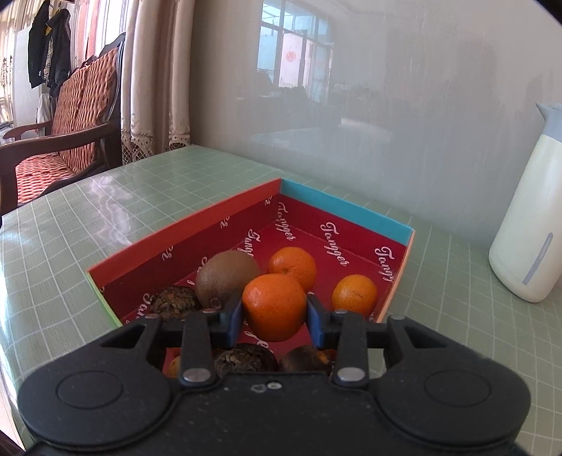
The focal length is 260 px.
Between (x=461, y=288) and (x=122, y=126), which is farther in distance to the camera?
(x=122, y=126)

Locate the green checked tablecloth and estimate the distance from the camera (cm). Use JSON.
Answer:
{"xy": [70, 246], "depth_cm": 24.8}

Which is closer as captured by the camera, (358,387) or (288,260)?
(358,387)

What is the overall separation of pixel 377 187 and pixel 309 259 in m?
0.295

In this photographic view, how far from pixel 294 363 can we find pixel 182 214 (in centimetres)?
25.3

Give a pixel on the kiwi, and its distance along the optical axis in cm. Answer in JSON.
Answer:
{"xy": [227, 277], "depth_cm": 18.2}

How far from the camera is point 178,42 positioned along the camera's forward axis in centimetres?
48.8

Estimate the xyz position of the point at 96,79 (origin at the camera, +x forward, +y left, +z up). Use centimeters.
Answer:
(68.6, 68.5, 61.1)

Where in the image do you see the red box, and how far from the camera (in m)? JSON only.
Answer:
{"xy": [197, 228], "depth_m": 0.230}

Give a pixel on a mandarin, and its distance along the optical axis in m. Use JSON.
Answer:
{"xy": [274, 307], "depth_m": 0.112}

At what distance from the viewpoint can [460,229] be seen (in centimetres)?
37.0

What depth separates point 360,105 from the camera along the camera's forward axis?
40.0 cm

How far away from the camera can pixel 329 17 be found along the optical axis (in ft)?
1.141

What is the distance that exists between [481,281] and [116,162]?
3.068ft

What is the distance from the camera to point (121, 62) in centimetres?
57.0

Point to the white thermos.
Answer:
(527, 225)

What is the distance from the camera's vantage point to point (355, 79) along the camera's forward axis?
38.3 cm

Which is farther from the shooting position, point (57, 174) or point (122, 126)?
point (57, 174)

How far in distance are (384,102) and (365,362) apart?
17.28 inches

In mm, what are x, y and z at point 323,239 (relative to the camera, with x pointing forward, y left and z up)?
(307, -56, 0)

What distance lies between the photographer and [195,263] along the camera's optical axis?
0.799 feet

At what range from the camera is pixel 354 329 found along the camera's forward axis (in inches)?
3.17
